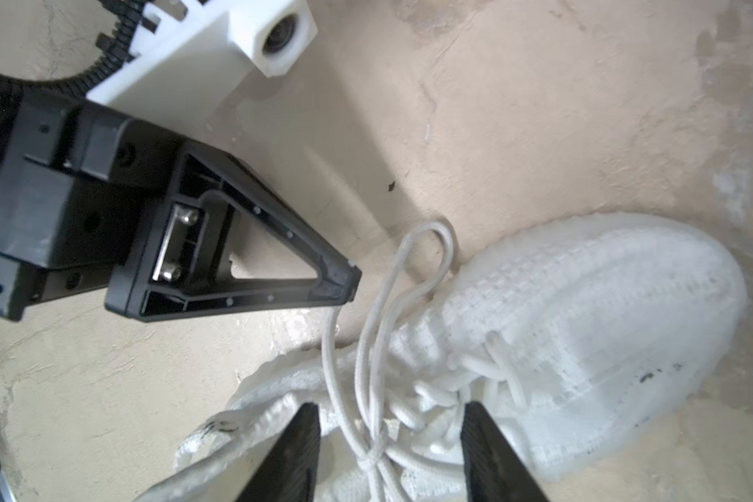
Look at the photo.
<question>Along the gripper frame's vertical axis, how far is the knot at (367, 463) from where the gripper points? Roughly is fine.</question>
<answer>down by 0.03 m</answer>
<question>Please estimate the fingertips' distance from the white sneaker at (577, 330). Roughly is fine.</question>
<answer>approximately 0.09 m</answer>
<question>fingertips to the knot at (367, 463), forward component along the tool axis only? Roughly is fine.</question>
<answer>approximately 0.01 m</answer>
